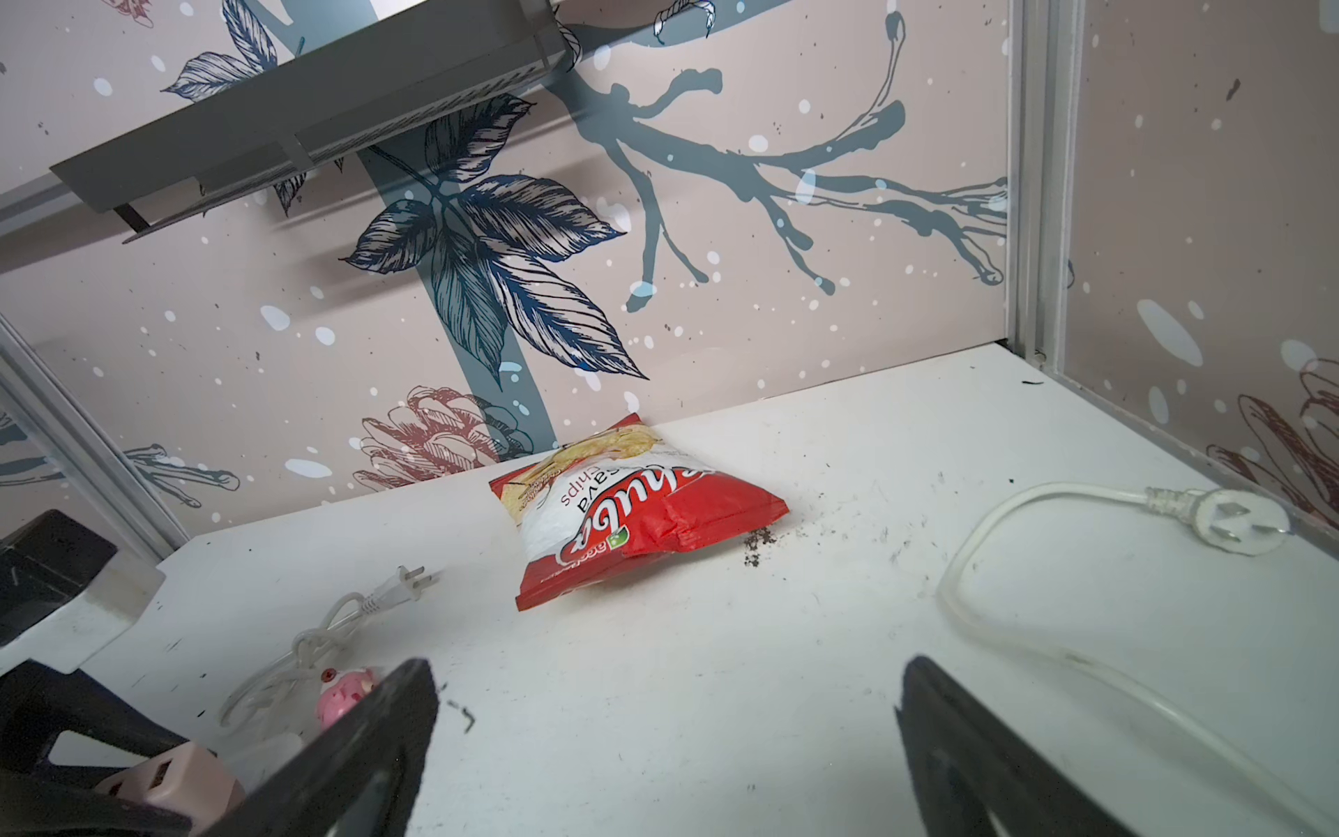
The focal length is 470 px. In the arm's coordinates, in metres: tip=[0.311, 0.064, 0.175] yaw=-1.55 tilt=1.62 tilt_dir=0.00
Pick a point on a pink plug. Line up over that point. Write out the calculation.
Pink plug: at (173, 787)
Where the gripper would land: below the image
Offset right in the image ~ -0.250 m
Offset up in the image ~ 0.066 m
Image right, in the arm's axes = (cos(yaw), sin(yaw)) = (cos(-1.55), sin(-1.55)) = (0.021, -1.000)
Image up, in the arm's axes = (-sin(yaw), cos(yaw)) = (1.000, 0.021)
Move = offset right * image right + offset up * image up = -0.250 * (0.021, -1.000) + 0.066 * (1.000, 0.021) = (0.061, 0.251) m
New position = tip + move = (0.311, 0.064) + (0.061, 0.251) = (0.372, 0.315) m
Distance to move = sqrt(0.061**2 + 0.251**2) = 0.258 m
Already lined up (within 0.02 m)? 0.258 >= 0.02, so no
